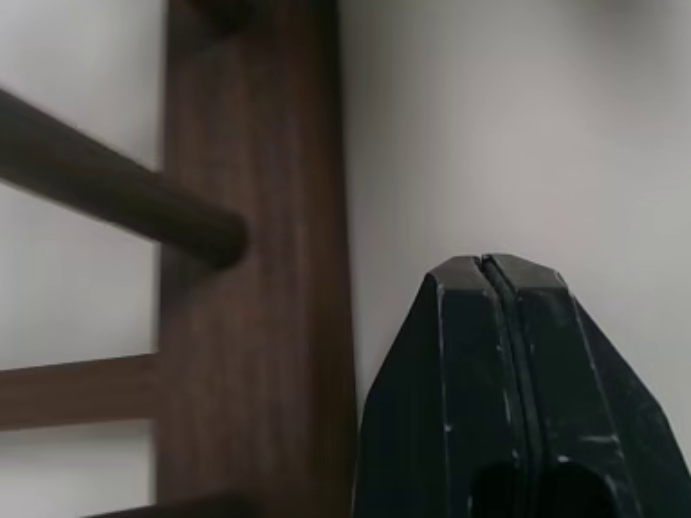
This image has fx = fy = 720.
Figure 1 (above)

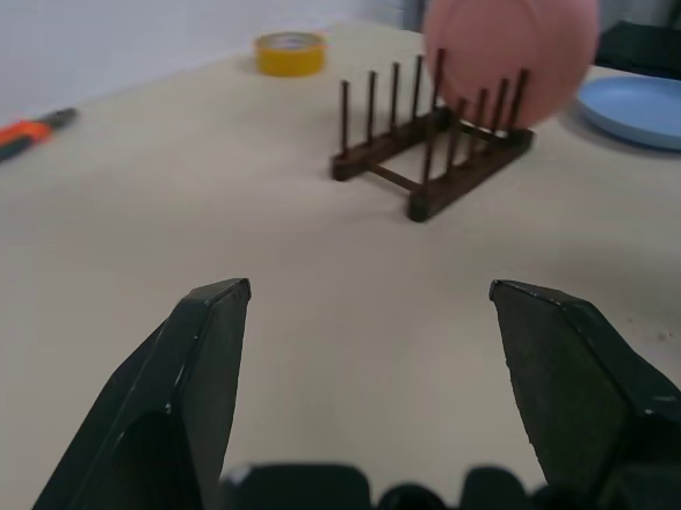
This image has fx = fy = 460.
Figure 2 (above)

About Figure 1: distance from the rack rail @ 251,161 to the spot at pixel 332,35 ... 28 mm
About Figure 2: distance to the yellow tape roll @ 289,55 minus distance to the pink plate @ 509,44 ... 236 mm
